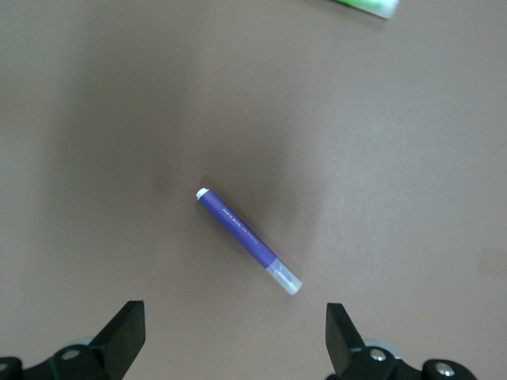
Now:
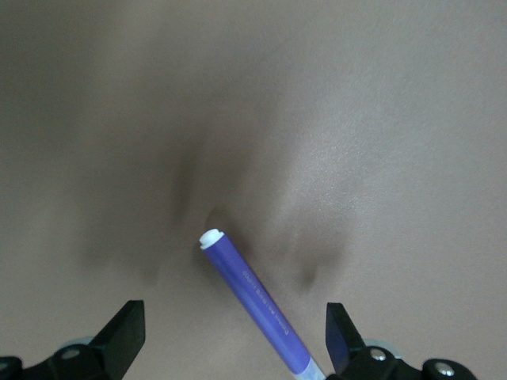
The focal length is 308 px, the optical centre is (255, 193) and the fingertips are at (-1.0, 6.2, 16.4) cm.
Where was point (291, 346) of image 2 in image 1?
[259, 249]
